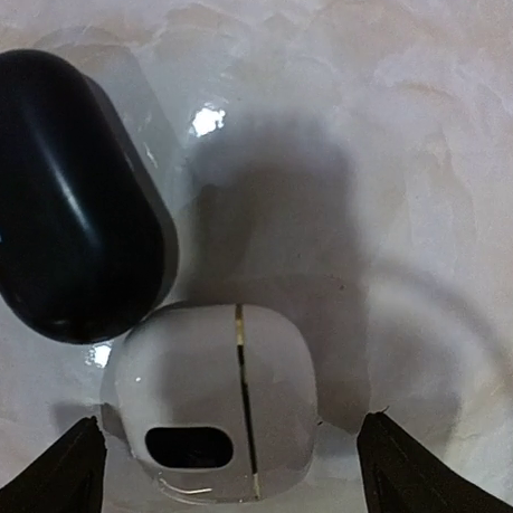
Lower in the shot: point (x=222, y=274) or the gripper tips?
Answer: The gripper tips.
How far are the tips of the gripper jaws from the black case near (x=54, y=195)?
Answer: 7.5 centimeters.
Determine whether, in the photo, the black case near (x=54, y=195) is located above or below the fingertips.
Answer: Above.
